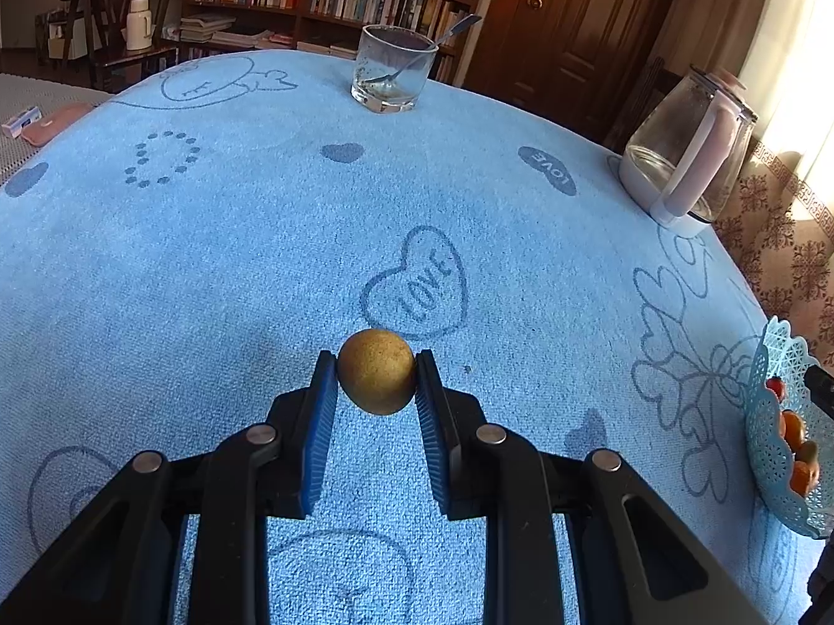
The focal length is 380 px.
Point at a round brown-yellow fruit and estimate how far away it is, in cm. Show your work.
Pixel: (374, 360)
Opposite edges: (376, 328), (376, 414)
Size in pixels = 414 − 328 = 86 px
Real size ≈ 2.7 cm
Depth = focal length × real size / size in pixels = 380 × 2.7 / 86 = 11.9 cm
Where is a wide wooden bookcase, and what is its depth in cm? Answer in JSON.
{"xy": [298, 20], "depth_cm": 163.6}
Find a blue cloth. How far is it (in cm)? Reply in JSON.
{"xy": [166, 270], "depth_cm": 17.0}
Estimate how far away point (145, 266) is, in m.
0.168
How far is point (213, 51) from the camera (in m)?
1.814
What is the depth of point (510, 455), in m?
0.067
